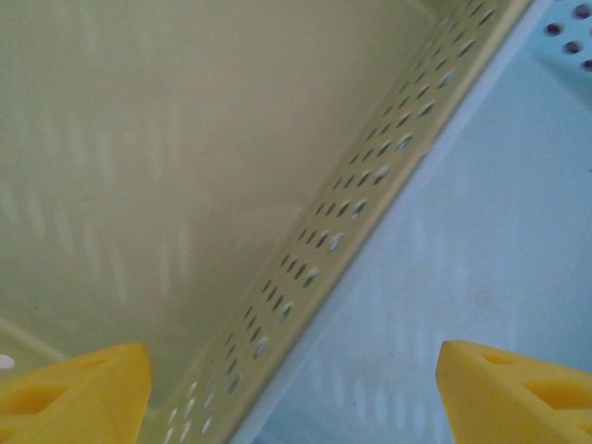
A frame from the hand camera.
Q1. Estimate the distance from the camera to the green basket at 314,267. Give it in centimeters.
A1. 13

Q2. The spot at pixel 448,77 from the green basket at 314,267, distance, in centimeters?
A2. 9

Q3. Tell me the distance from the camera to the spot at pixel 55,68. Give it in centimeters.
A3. 18

